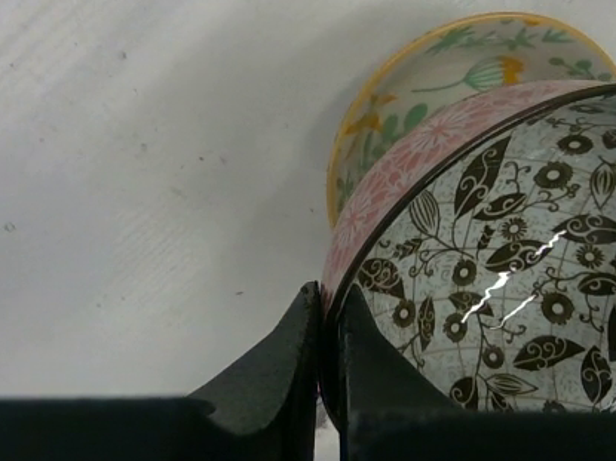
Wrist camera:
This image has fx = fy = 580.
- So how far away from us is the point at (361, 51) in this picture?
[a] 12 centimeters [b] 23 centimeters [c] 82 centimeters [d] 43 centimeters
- [b]
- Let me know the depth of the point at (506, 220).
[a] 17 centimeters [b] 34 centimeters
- [a]
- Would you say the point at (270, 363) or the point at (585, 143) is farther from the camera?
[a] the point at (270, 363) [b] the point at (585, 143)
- [b]
